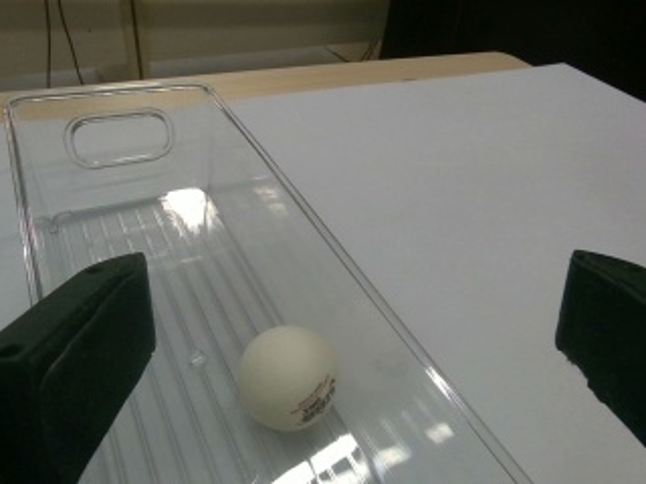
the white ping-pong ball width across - 38 millimetres.
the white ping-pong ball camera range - 160 millimetres.
